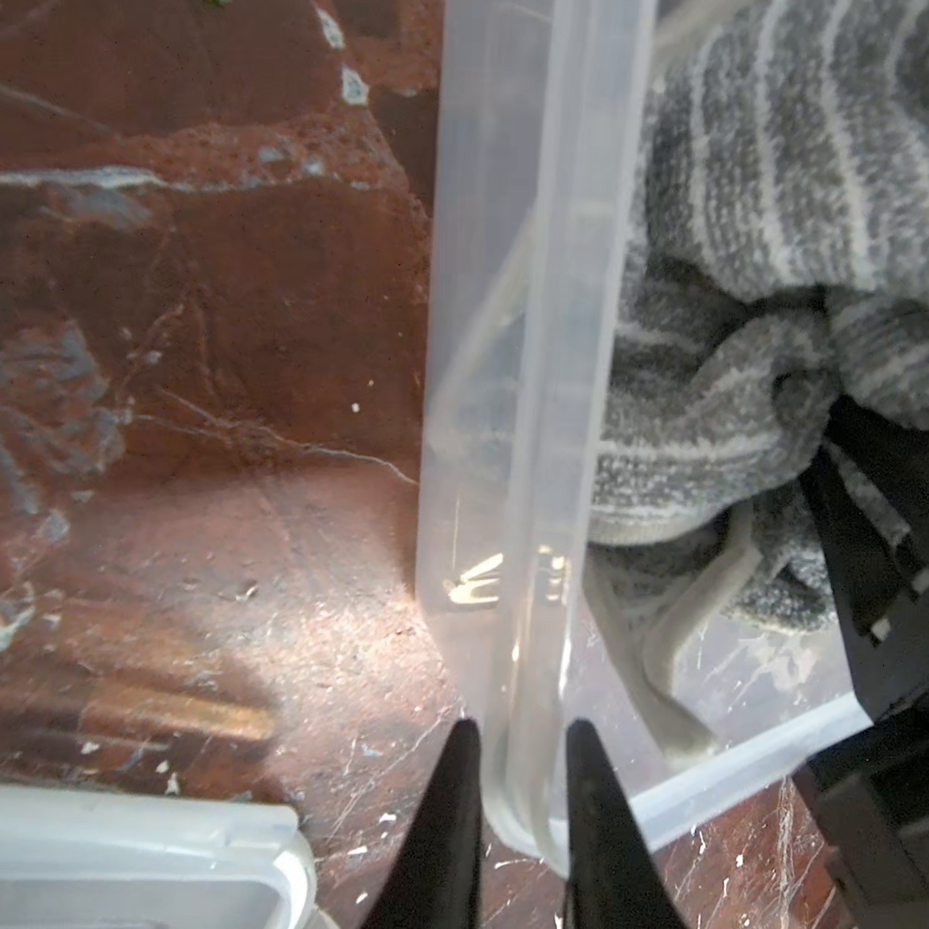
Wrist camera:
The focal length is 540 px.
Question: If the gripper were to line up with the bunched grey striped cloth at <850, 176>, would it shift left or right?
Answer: right

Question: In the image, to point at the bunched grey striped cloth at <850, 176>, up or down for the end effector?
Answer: up

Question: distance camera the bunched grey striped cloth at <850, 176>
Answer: approx. 8.6 cm

